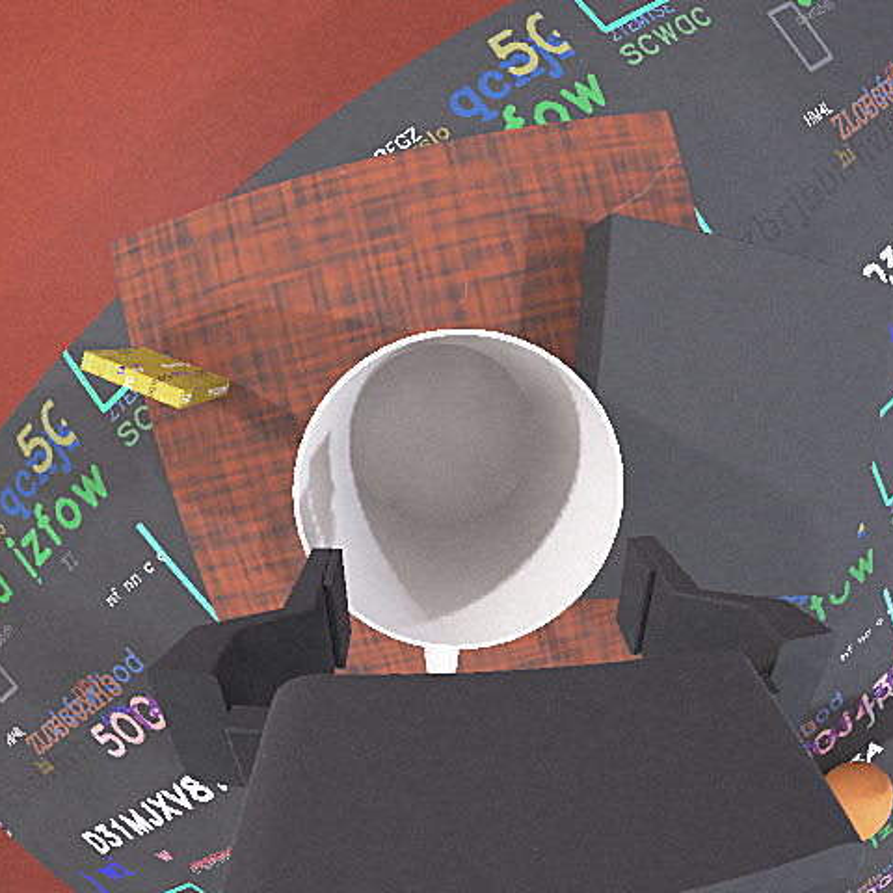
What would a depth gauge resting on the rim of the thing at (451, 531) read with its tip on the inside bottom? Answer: around 11.7 cm
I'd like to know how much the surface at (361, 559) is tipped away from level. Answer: around 89 degrees
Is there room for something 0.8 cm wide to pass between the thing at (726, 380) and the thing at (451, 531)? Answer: yes
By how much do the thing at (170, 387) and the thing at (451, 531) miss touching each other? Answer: around 5.9 cm
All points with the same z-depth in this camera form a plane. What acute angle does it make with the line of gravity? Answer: around 80 degrees
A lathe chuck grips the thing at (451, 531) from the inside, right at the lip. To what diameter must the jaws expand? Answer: around 9.3 cm
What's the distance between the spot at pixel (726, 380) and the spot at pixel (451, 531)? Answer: around 14.7 cm
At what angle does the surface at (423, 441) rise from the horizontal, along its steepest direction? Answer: around 0 degrees
